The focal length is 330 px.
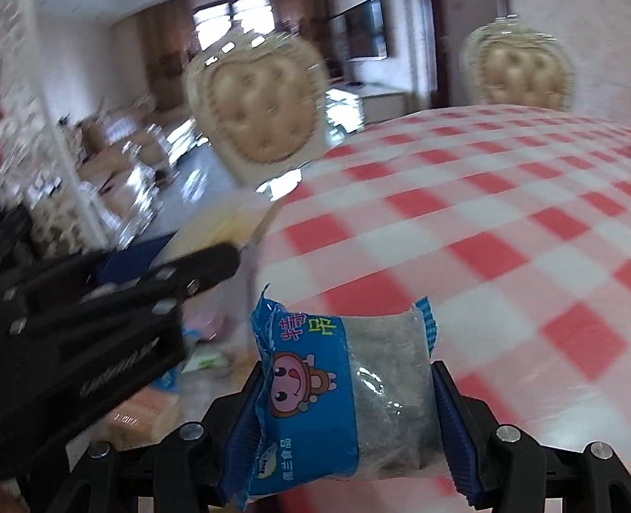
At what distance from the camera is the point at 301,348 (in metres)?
0.101

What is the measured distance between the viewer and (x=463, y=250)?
0.262m

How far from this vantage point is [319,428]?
85 mm

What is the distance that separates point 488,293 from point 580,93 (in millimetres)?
1589

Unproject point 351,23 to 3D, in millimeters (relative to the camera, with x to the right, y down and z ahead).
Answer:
(356, -2930, 3388)

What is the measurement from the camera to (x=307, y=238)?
1.035 feet

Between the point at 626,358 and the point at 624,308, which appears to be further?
the point at 624,308

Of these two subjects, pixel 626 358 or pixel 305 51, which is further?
pixel 305 51

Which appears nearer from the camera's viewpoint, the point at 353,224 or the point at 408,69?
the point at 353,224

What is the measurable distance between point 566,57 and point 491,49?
14.87 inches

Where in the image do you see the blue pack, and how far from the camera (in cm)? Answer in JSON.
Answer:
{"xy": [343, 402], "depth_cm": 8.9}

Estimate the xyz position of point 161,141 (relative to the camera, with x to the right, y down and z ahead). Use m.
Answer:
(-1.564, -1.176, 2.956)

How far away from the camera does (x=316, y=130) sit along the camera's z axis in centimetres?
117.4

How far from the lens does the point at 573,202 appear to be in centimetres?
30.2

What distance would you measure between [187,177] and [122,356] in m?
3.571

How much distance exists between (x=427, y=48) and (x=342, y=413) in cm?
290.9

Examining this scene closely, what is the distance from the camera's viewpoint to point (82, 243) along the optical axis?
4.926ft

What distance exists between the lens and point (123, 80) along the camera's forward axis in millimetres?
3820
